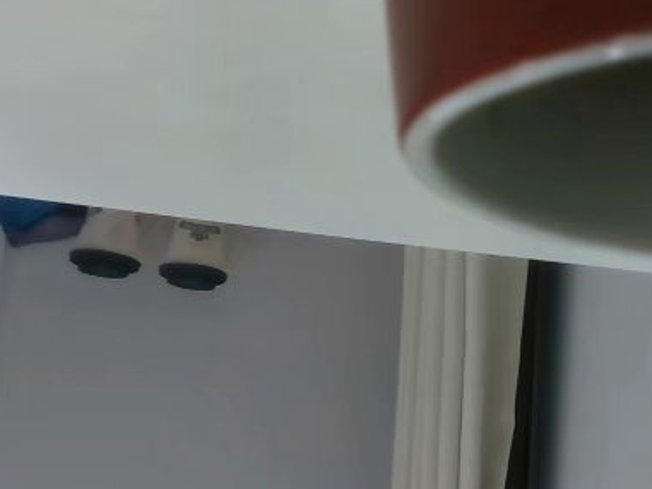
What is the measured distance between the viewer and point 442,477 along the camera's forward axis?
95.0 centimetres

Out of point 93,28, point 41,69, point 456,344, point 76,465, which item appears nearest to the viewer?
point 93,28

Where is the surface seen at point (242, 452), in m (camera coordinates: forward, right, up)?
(1.376, -0.107, -0.268)

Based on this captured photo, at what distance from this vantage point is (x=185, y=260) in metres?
1.302

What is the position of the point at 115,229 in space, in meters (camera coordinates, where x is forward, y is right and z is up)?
(1.314, -0.259, 0.018)

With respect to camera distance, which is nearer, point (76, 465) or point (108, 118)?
point (108, 118)

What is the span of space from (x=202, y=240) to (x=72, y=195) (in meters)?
0.777

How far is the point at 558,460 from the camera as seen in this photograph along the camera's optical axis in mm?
983

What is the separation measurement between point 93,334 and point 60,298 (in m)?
0.065

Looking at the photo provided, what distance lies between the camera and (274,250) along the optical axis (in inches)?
54.54

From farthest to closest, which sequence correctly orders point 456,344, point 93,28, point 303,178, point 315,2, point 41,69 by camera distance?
1. point 456,344
2. point 303,178
3. point 41,69
4. point 93,28
5. point 315,2

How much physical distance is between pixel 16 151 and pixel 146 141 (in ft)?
0.246

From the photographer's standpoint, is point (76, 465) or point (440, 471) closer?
point (440, 471)

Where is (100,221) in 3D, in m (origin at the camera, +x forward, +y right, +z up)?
(1.316, -0.278, 0.029)

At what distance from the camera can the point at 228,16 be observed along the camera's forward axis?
31.8 centimetres

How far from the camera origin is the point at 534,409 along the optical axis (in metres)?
1.035

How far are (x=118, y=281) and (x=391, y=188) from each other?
999mm

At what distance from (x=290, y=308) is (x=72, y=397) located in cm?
30.7

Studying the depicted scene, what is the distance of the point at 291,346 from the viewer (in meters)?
1.377

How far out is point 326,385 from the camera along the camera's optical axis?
1369mm

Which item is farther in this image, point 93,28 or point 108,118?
point 108,118

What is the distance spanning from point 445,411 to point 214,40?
66.4cm

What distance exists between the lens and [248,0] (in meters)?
0.306
